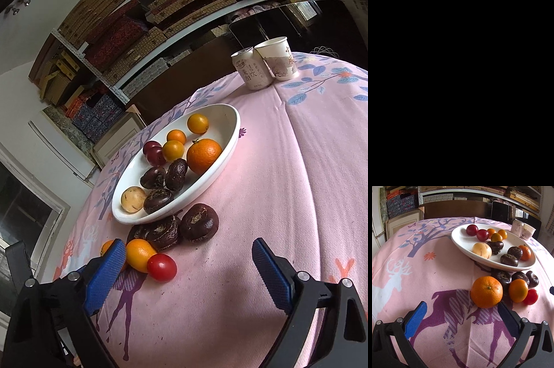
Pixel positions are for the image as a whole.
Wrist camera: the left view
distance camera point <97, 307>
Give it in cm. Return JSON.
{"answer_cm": 6.0}
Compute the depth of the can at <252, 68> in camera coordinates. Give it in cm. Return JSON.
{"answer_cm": 27.0}
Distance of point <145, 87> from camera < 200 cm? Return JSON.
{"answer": true}
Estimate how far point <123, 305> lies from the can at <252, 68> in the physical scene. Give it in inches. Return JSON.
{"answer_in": 17.5}
